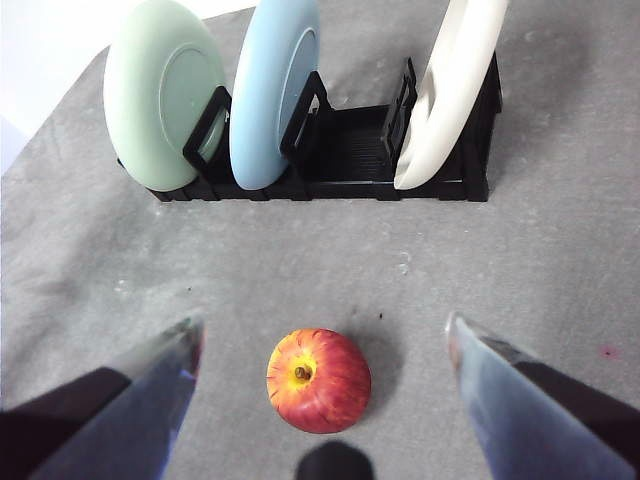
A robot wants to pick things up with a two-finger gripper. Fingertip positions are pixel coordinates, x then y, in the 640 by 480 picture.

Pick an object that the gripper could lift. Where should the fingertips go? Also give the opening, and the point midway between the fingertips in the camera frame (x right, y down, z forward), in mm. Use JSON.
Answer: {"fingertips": [[287, 441], [357, 330]], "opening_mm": 90, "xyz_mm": [-3, 104, 322]}

